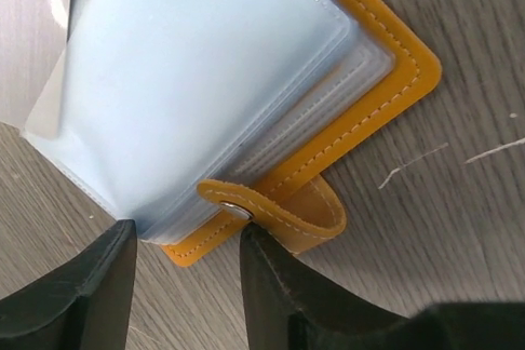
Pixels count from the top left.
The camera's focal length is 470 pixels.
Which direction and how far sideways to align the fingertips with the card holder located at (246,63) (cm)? Right 1.5 cm.
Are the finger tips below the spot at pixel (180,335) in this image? No.
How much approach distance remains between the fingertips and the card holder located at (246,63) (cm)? About 0.6 cm.
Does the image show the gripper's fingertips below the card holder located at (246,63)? Yes.
